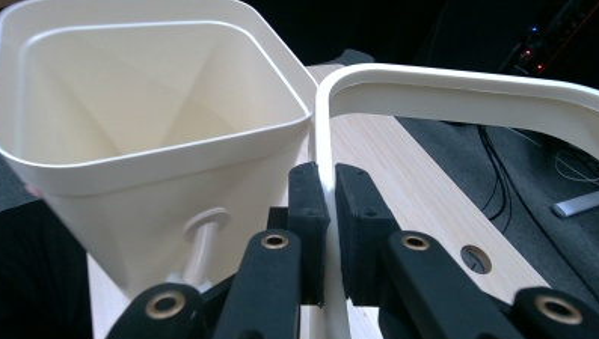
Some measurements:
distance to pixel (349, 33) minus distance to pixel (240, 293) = 1733 millimeters
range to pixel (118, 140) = 308 millimeters
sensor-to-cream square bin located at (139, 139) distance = 323 millimeters
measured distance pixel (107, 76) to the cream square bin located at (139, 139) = 71 millimeters
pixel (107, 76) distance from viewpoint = 270 millimeters
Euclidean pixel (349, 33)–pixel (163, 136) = 1670 millimeters
